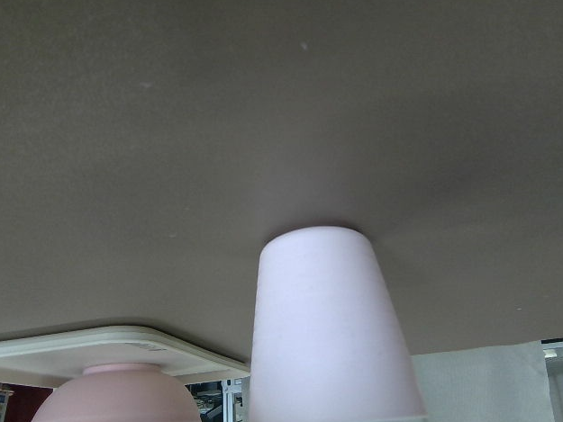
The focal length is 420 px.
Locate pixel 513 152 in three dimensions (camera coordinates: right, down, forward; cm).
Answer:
(8.7, -2.2, 15.6)

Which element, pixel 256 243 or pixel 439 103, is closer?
pixel 439 103

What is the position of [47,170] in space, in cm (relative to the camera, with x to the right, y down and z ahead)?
(-7.9, -1.4, 14.2)

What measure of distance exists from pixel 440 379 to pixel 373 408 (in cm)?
110.3

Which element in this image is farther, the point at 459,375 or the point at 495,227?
the point at 459,375

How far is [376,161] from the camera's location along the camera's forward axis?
0.154 meters

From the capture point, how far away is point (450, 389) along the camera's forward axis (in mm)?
1095

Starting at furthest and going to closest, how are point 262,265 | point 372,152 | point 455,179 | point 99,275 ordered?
point 99,275, point 262,265, point 455,179, point 372,152

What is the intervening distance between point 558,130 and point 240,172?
113 mm

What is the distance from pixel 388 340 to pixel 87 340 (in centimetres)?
24.3

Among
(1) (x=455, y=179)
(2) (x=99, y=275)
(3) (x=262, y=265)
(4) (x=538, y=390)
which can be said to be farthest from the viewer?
(4) (x=538, y=390)

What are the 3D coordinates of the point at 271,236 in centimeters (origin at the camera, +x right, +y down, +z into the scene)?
(-0.5, 1.2, 20.6)

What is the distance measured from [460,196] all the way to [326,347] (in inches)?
3.49

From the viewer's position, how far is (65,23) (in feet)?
0.311

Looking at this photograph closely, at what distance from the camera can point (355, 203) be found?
7.23 inches

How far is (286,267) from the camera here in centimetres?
18.6

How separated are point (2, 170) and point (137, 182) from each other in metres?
0.043

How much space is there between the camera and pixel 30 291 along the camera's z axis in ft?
0.806

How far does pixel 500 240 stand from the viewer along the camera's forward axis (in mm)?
235

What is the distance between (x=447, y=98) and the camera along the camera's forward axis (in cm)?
12.7

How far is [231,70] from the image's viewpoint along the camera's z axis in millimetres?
111

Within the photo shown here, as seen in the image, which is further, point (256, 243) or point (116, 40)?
point (256, 243)

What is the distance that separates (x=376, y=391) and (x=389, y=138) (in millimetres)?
91
